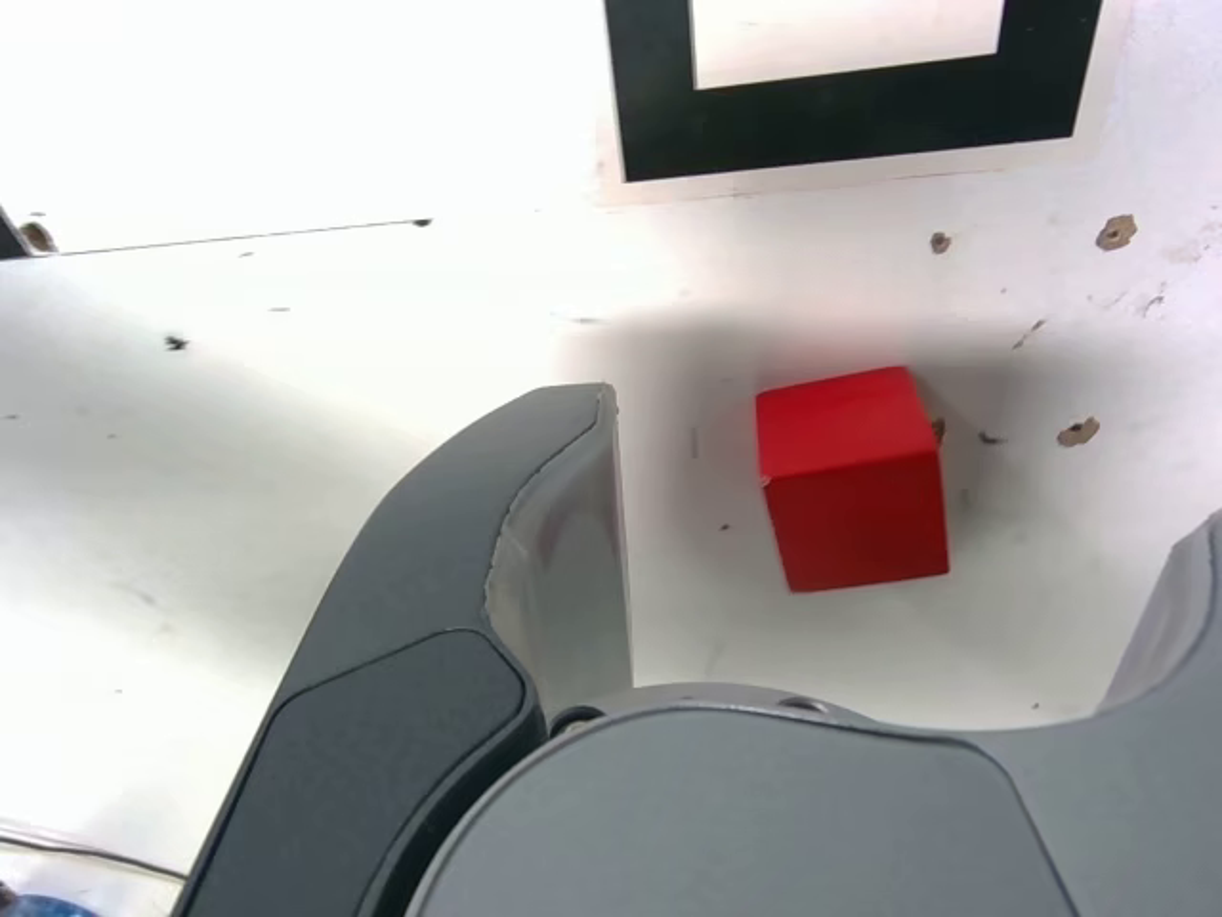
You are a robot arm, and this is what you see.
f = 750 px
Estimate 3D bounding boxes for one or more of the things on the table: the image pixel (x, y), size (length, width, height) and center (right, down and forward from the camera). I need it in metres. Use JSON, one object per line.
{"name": "red cube", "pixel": [850, 465], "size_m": [0.039, 0.039, 0.040], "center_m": [0.061, 0.004, 0.194]}

